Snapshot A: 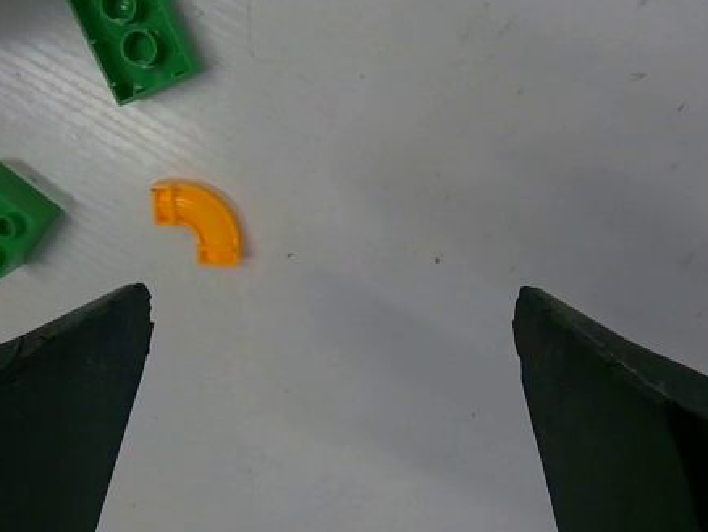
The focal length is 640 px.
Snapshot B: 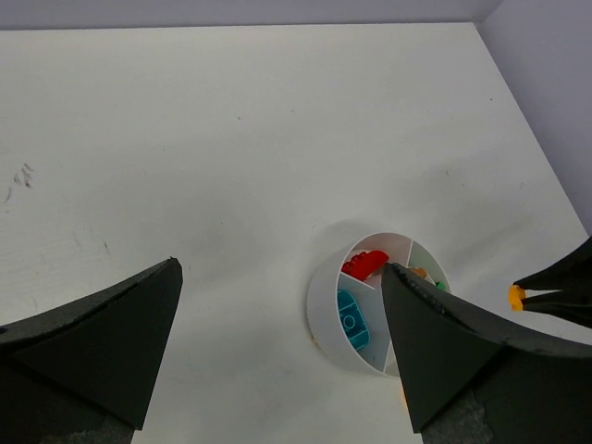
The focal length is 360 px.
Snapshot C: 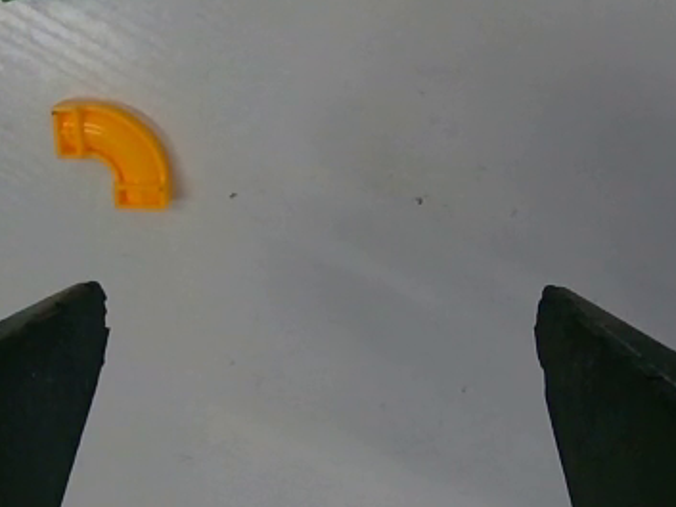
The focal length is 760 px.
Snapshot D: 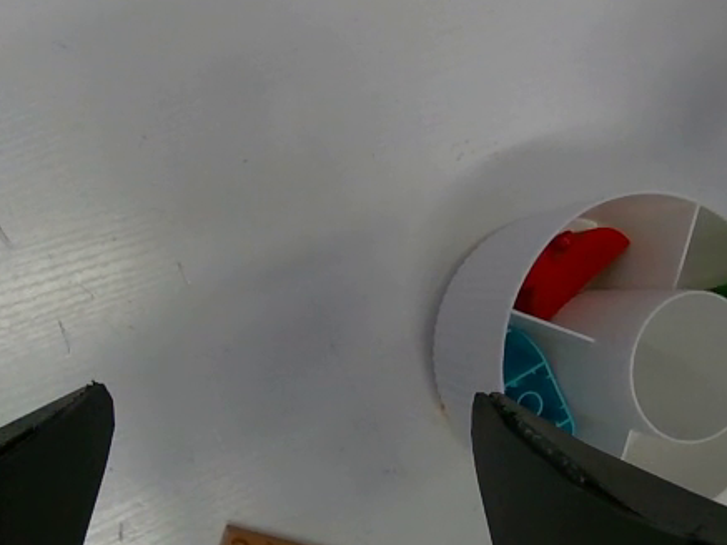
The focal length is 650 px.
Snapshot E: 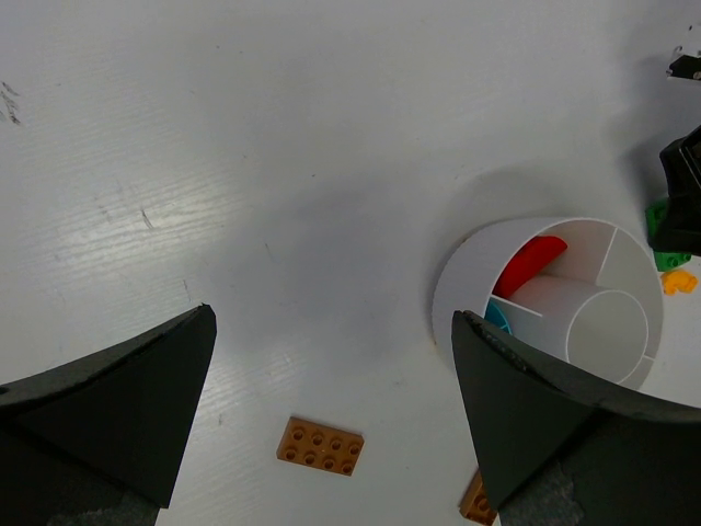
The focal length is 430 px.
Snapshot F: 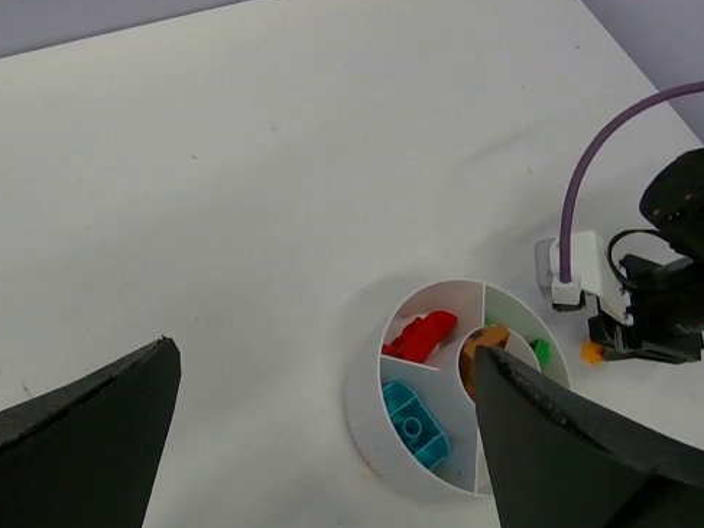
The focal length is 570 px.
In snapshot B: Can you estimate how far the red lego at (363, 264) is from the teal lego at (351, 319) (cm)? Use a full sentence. A string stretched from the teal lego at (351, 319) to the red lego at (363, 264) would measure 6.5 cm.
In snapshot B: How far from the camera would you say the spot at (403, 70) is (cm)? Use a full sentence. The spot at (403, 70) is at a depth of 63.1 cm.
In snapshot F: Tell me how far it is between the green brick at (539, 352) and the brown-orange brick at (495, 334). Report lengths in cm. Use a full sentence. The distance of the green brick at (539, 352) from the brown-orange brick at (495, 334) is about 7.3 cm.
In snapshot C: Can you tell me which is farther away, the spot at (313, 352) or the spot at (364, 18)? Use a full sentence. Out of the spot at (313, 352) and the spot at (364, 18), the one further from the camera is the spot at (313, 352).
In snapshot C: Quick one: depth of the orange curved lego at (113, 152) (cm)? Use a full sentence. Along the camera's viewing axis, the orange curved lego at (113, 152) is 22.7 cm out.
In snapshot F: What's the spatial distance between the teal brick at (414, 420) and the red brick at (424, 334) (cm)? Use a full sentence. distance from the teal brick at (414, 420) to the red brick at (424, 334) is roughly 6.5 cm
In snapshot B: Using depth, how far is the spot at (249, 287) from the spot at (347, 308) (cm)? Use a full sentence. The estimated distance from the spot at (347, 308) to the spot at (249, 287) is 11.3 cm.
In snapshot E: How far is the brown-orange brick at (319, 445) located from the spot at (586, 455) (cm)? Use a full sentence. Between the brown-orange brick at (319, 445) and the spot at (586, 455), the distance is 29.5 cm.
